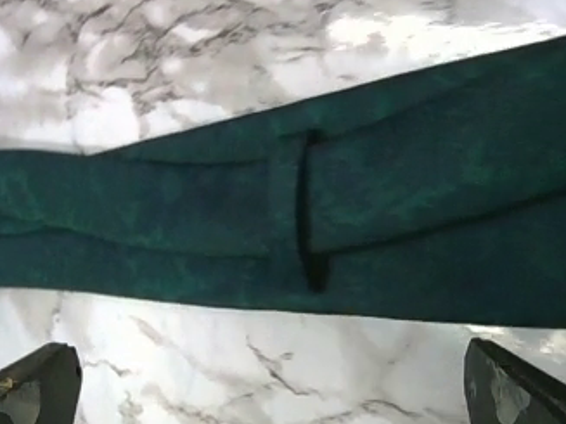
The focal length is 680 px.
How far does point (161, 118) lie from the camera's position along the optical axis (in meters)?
0.254

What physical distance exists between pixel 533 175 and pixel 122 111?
16.6 cm

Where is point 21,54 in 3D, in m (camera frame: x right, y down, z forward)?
(-0.115, -0.069, 0.306)

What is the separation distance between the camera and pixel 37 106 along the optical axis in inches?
11.94

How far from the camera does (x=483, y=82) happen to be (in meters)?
0.170

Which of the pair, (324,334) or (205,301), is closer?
(324,334)

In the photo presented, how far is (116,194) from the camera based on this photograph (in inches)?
10.03

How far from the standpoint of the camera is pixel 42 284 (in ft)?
0.981

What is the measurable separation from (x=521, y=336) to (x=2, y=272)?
0.765 feet

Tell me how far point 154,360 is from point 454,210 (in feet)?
0.496

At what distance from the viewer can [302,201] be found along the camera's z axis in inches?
7.80

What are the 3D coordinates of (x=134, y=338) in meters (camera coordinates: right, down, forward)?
(-0.061, 0.052, 0.279)

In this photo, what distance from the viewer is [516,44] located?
0.171 m

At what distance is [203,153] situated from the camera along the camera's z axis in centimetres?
23.5

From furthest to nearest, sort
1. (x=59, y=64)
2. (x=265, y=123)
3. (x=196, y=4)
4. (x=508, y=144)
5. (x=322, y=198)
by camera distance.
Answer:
1. (x=59, y=64)
2. (x=196, y=4)
3. (x=265, y=123)
4. (x=322, y=198)
5. (x=508, y=144)

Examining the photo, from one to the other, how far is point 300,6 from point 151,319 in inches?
5.28

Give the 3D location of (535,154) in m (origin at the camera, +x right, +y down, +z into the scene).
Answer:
(0.058, -0.013, 0.156)

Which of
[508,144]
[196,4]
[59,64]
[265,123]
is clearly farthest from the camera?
[59,64]

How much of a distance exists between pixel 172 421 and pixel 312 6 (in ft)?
0.549

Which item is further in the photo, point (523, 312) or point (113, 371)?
point (113, 371)

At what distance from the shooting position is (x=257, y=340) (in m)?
0.236

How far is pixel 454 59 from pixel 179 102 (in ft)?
0.346

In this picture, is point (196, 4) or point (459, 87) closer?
point (459, 87)
